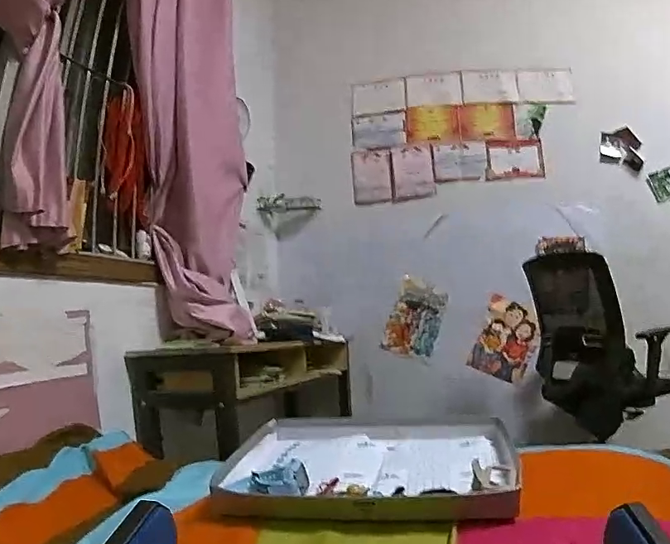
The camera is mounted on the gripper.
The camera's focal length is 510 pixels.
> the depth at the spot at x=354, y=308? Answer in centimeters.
254.1
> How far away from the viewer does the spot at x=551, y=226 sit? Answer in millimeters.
2273
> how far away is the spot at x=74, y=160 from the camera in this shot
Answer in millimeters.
1429
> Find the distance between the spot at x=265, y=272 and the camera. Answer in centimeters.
255.1
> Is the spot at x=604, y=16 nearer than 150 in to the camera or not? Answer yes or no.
Yes.
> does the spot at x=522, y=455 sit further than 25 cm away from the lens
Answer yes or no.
Yes.
